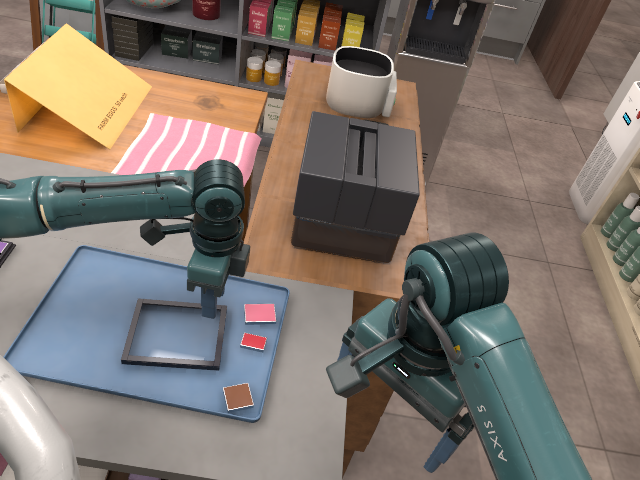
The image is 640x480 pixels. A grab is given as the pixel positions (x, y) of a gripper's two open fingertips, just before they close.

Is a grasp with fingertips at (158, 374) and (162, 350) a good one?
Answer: Yes

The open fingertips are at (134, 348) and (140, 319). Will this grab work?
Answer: No

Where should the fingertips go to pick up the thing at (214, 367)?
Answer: [[123, 330], [152, 332]]

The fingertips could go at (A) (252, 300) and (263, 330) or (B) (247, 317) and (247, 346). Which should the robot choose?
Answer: A

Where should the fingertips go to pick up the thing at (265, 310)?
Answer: [[259, 302], [261, 329]]

